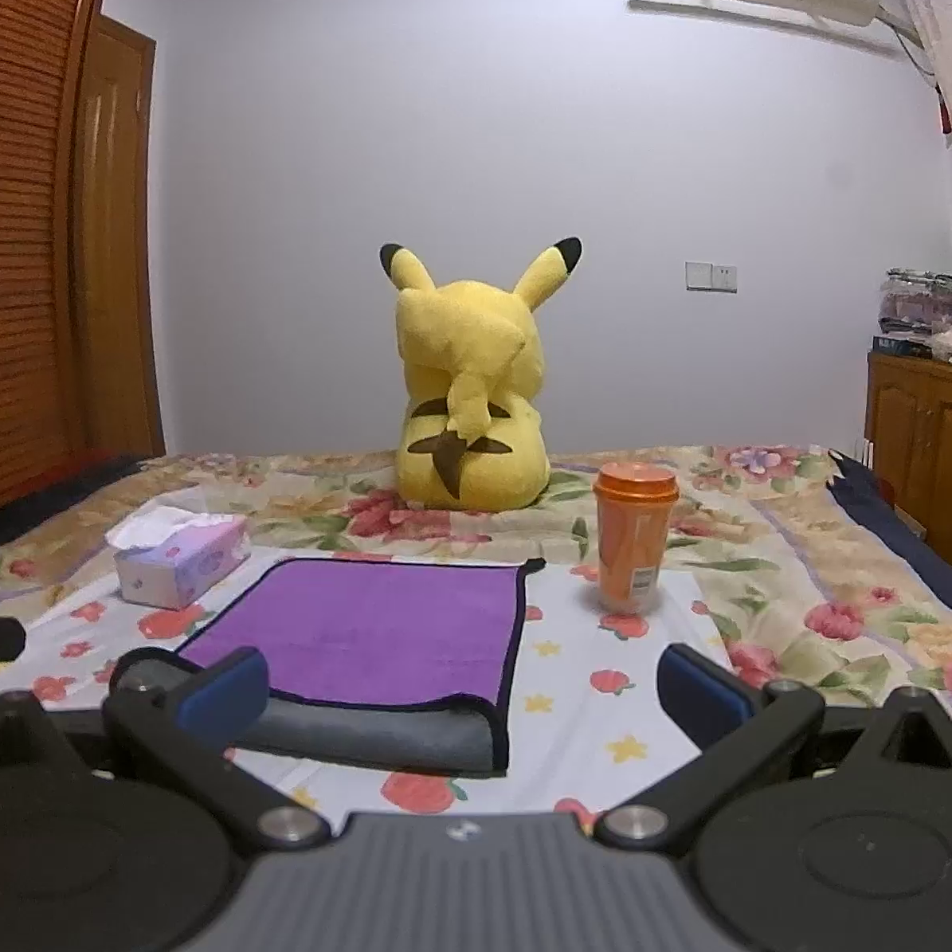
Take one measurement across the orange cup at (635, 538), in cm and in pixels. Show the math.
Physical span ~ 6.5 cm
Edge pixels: (598, 538), (666, 538)
Span in pixels = 666 - 598 = 68 px
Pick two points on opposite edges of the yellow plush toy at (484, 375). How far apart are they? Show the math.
Physical span ~ 35.8 cm
Edge pixels: (482, 283), (489, 511)
Span in pixels = sqrt((489 - 482)**2 + (511 - 283)**2) = 228 px
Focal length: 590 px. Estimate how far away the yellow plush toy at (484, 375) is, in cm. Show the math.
Depth = focal length * physical span / span in pixels = 590 * 35.8 / 228 = 92.6 cm
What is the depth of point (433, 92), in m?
1.575
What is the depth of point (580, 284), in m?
1.727
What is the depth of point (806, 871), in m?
0.043
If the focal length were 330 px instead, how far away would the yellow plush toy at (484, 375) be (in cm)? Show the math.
Depth = focal length * physical span / span in pixels = 330 * 35.8 / 228 = 51.8 cm
